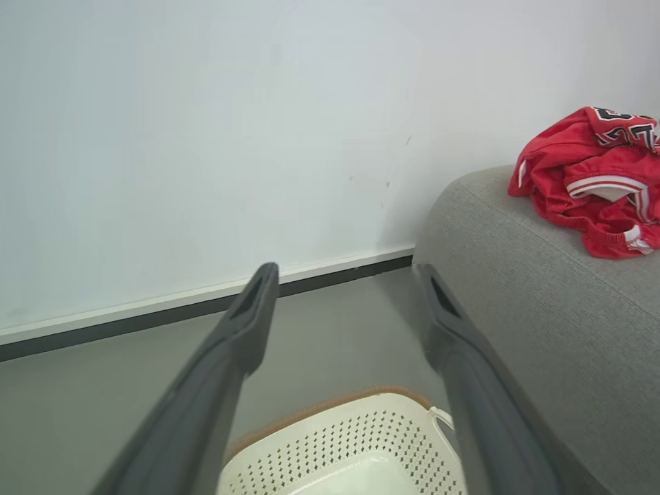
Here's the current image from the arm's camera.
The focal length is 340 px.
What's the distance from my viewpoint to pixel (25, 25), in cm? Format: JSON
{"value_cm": 36.9}

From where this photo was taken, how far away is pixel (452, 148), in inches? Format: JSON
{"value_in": 28.3}

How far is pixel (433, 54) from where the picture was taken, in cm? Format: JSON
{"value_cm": 58.6}

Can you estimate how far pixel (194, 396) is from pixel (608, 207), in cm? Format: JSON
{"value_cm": 54.3}

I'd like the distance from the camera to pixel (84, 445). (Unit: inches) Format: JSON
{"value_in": 18.3}

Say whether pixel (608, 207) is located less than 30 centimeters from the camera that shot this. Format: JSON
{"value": false}

